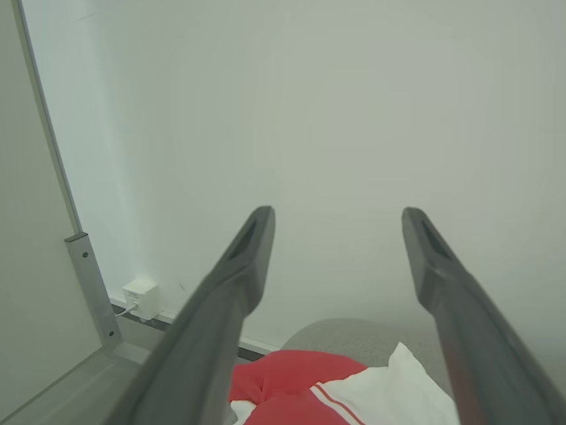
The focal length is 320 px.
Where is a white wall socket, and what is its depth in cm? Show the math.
Position in the image: (141, 299)
Edge pixels: (138, 277), (147, 320)
Apparent span = √((147 − 138)² + (320 − 277)²) = 44 px
True span ≈ 11.9 cm
Distance = focal length × true span / apparent span = 320 × 11.9 / 44 = 86.5 cm
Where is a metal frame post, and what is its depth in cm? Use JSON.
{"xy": [92, 289], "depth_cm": 70.6}
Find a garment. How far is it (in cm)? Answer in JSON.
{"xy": [326, 394], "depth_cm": 31.2}
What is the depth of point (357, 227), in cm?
57.4
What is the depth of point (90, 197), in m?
0.755
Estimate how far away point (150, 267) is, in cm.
83.5
